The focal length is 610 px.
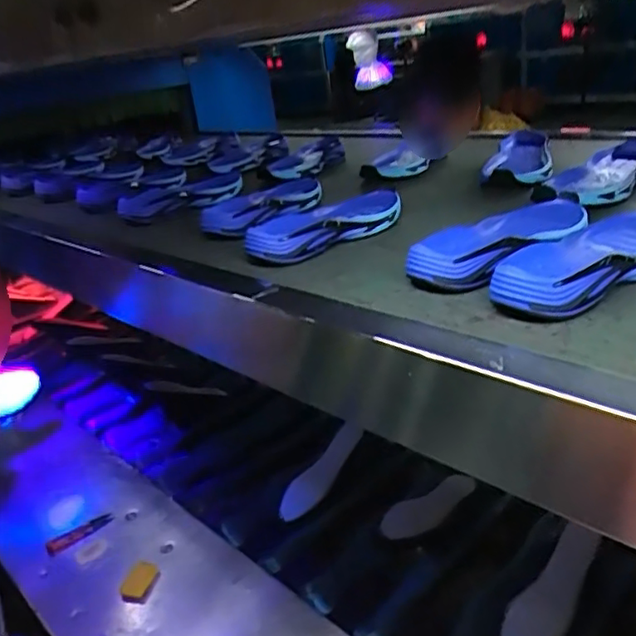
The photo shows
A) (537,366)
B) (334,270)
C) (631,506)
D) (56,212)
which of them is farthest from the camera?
(56,212)

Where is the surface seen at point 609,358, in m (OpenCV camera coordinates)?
(0.196, 0.027, 0.413)

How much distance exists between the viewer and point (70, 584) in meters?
0.87

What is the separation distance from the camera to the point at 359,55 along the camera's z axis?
147.3 cm

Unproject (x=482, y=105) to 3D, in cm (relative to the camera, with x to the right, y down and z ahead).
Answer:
(44.8, -57.9, 166.5)

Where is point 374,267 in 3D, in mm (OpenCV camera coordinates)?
(57, -52, 628)

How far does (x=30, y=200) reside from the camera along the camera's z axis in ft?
3.96

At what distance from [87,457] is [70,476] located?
1.66 inches

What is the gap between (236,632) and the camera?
761 mm

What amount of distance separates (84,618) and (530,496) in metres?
0.65

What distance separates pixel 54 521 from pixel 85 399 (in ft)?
0.99

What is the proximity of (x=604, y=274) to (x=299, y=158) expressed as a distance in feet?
2.48

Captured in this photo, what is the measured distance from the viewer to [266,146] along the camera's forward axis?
131.6 cm

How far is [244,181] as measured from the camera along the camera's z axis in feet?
3.55

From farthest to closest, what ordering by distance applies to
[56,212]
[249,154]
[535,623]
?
[249,154] > [56,212] > [535,623]

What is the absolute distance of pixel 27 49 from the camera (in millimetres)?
614

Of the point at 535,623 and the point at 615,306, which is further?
the point at 535,623

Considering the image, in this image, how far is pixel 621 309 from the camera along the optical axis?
0.47 metres

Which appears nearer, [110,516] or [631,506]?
[631,506]

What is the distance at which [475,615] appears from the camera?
30.75 inches

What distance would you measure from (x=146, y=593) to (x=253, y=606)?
14.8 cm

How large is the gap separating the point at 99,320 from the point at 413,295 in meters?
1.41

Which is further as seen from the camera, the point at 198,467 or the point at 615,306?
the point at 198,467
